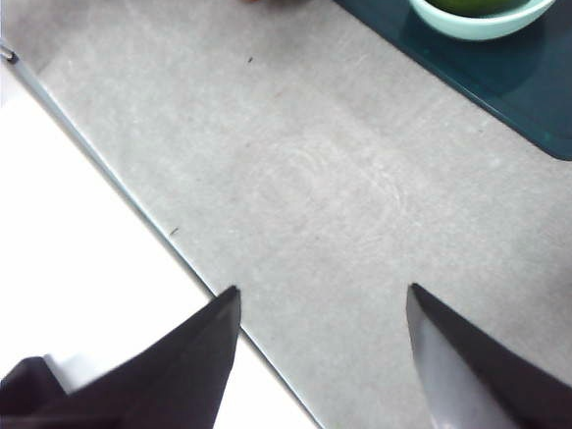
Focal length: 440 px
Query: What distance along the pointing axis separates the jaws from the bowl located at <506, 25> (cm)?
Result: 20.3 cm
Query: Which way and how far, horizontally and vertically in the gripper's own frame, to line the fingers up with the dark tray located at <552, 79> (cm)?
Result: 16.6 cm to the right, 3.3 cm up
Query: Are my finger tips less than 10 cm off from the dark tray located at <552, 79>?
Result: no
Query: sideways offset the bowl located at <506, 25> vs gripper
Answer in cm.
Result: 11.9 cm to the right
